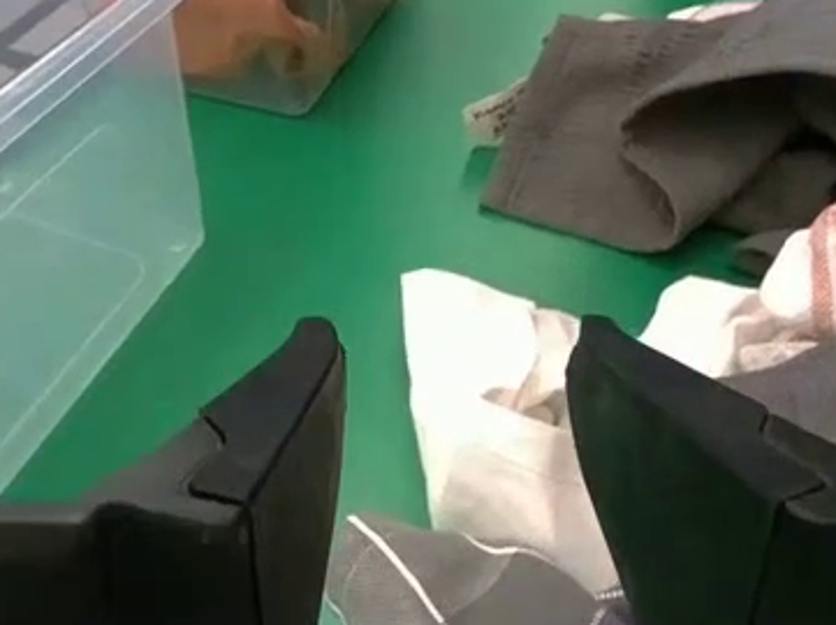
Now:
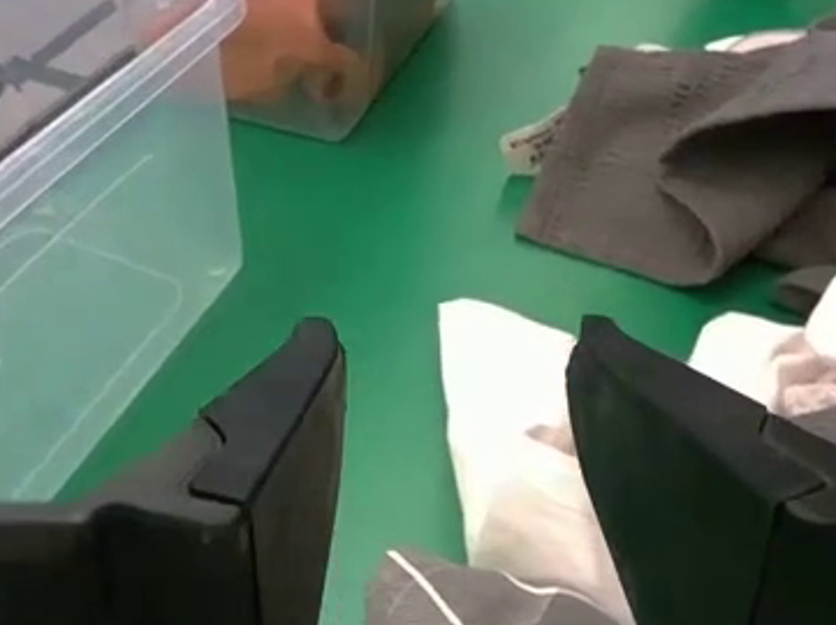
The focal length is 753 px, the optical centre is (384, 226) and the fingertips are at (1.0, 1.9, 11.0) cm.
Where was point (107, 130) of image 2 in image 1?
[55, 99]
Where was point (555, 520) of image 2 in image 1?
[514, 481]
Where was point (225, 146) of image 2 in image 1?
[182, 120]
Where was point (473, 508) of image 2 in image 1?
[435, 473]
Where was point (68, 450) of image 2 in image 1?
[28, 431]
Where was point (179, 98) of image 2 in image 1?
[132, 69]
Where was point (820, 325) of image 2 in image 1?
[774, 285]
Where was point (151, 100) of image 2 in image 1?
[101, 69]
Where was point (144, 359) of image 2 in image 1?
[106, 337]
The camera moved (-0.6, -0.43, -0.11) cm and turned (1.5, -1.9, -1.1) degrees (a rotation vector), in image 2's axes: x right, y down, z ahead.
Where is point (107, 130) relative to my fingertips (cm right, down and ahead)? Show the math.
Match in image 1: (55, 99)
Lens distortion: small, but the point shifts too little to triangulate reliably
Depth by eye ~ 24.9 cm
Right of the camera = (x - centre x) * depth / focal length = (107 - 384) * 24.9 / 753 = -9.2 cm
Down from the camera = (y - centre y) * depth / focal length = (130 - 226) * 24.9 / 753 = -3.2 cm
Offset = (right, down, depth) - fingertips = (-9.2, -3.2, 24.9) - (1.0, 1.9, 11.0) = (-10.2, -5.1, 13.9) cm
Between the fingers? no
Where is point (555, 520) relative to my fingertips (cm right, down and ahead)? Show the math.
Match in image 1: (514, 481)
Lens distortion: small
Without the rotation = (514, 481) rotated by (-1.5, 1.9, 1.1) degrees = (536, 508)
Shift in x = 536 - 555 = -19 px
Pixels from centre = 536 - 384 = 152 px
Depth = (focal length * move right - pixels from centre * move ahead) / shift = (753 * (-0.6) - 152 * (-0.11)) / (-19) = (-451.8 - (-16.72)) / (-19) = -435.08 / (-19) = 22.9 cm
Right of the camera = (x - centre x) * depth / focal length = (555 - 384) * 22.9 / 753 = 5.2 cm
Down from the camera = (y - centre y) * depth / focal length = (520 - 226) * 22.9 / 753 = 8.9 cm
Offset = (right, down, depth) - fingertips = (5.2, 8.9, 22.9) - (1.0, 1.9, 11.0) = (4.2, 7.0, 11.9) cm
Between the fingers? no
